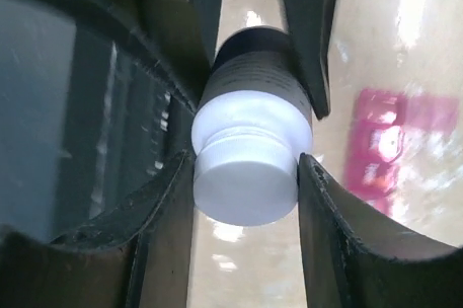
Give your best guess for how wide the white bottle is. I need it in cm. A rough figure will do. Just the number.

5

